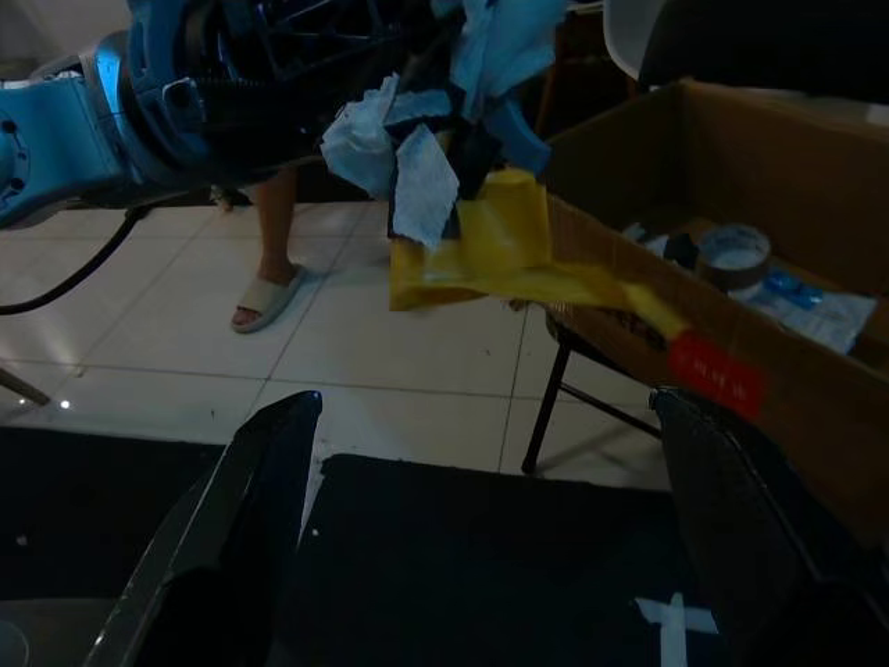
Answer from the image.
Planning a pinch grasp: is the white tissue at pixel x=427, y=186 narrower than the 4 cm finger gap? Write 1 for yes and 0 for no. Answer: 1
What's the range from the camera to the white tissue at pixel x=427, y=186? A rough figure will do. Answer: About 14 cm.
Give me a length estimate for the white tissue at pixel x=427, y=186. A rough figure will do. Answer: About 3 cm.
